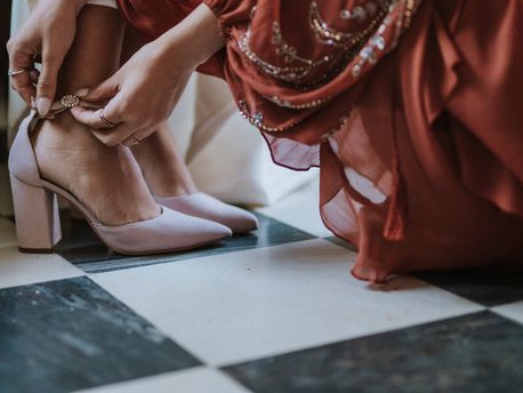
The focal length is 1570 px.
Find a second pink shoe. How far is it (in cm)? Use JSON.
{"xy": [211, 210], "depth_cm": 170.1}
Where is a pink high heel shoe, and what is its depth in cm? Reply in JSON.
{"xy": [114, 237], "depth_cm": 160.7}
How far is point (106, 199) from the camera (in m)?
1.608
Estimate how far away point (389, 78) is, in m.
1.463
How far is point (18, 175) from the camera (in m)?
1.634
